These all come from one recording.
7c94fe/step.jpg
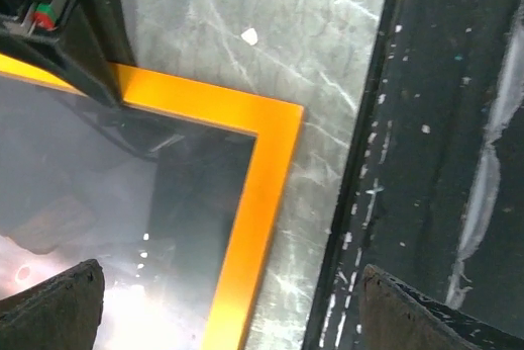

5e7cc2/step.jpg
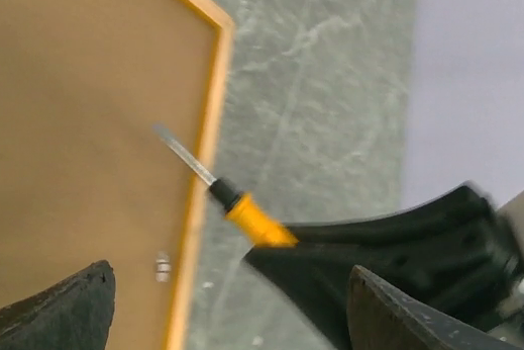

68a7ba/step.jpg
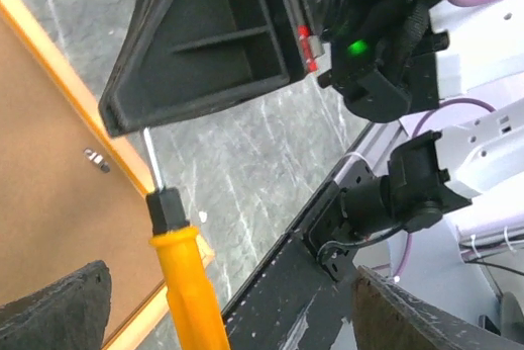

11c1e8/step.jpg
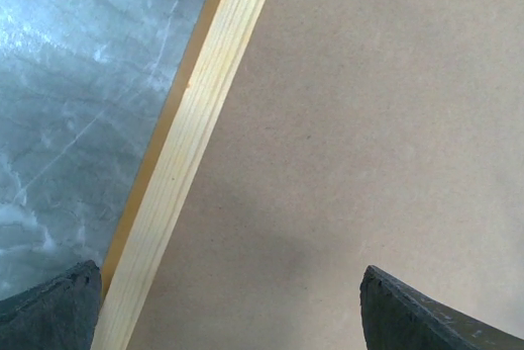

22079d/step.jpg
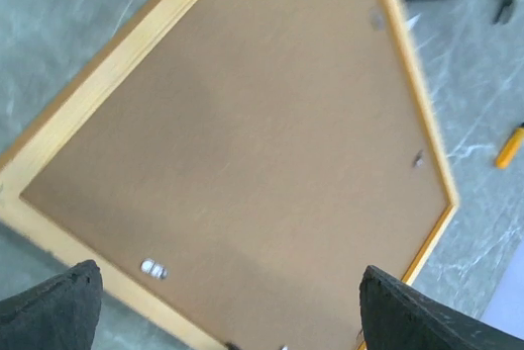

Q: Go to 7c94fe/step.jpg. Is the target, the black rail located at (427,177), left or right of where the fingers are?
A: Right.
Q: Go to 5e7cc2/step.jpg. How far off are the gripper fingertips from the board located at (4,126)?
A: 168mm.
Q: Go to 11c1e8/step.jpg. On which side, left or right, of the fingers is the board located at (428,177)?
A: Right.
